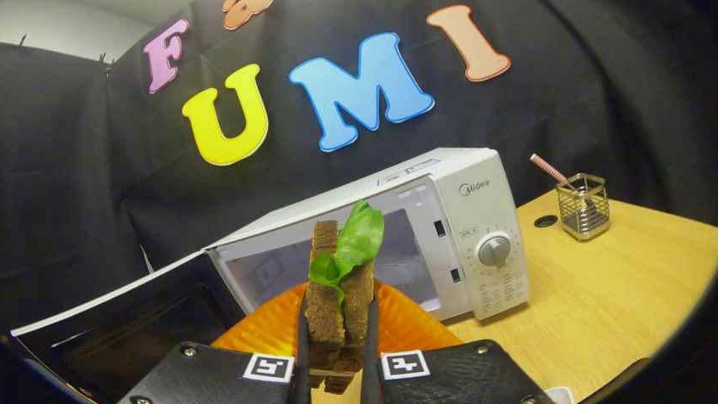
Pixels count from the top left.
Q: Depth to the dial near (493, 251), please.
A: 0.272 m
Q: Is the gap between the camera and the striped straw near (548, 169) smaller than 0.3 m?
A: no
